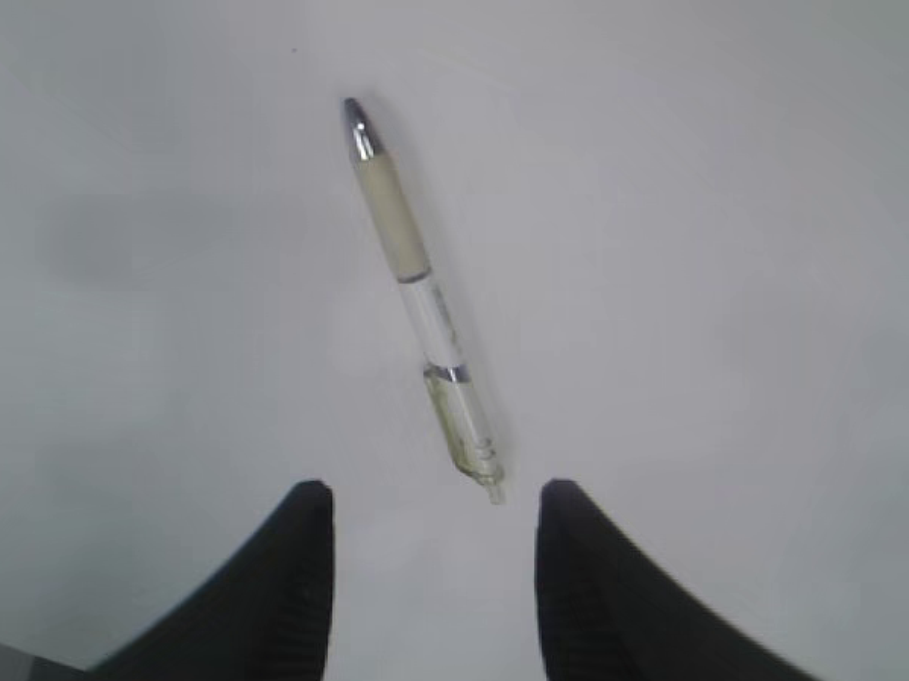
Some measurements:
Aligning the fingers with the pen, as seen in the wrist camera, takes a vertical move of 0.2cm up.
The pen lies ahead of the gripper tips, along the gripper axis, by 12.1cm.
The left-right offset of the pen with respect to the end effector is 0.4cm left.
